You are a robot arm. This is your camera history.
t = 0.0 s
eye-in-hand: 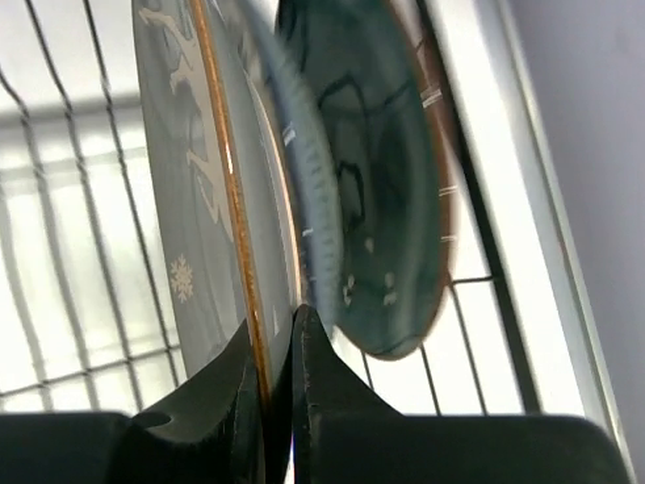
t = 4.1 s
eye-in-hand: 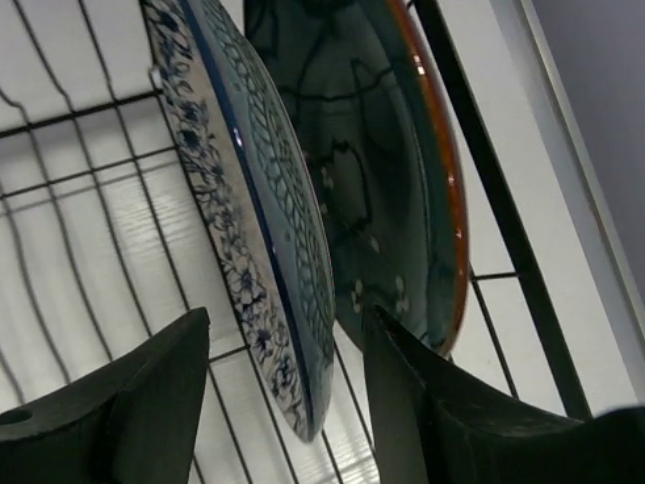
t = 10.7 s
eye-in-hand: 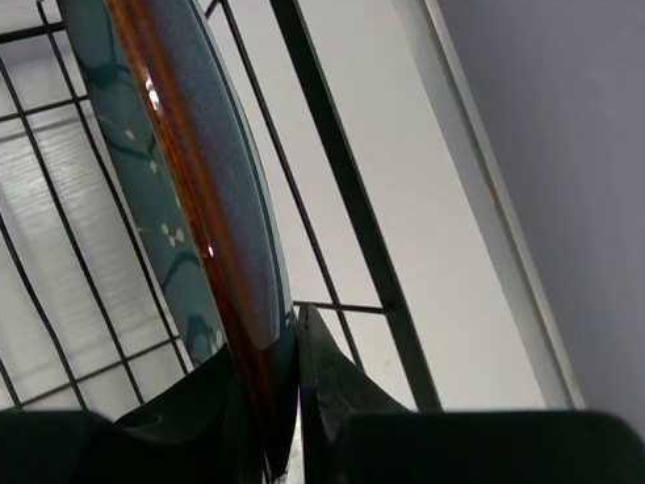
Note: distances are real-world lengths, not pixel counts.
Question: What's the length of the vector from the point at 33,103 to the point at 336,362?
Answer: About 238mm, straight-line.

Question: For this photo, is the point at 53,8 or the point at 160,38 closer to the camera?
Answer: The point at 160,38.

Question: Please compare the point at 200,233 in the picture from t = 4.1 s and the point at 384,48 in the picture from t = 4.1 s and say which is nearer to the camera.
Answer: Pretty sure it's the point at 384,48 in the picture from t = 4.1 s.

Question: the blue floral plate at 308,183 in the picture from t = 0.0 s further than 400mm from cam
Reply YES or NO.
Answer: NO

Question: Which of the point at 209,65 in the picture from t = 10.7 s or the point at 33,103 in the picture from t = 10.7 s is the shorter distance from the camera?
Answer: I'd say the point at 209,65 in the picture from t = 10.7 s.

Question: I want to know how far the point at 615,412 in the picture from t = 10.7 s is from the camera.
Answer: 399mm from the camera.

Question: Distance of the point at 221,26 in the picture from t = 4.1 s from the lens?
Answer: It's roughly 139mm from the lens.

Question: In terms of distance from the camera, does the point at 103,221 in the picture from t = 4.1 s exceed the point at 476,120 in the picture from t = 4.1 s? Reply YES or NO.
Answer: YES

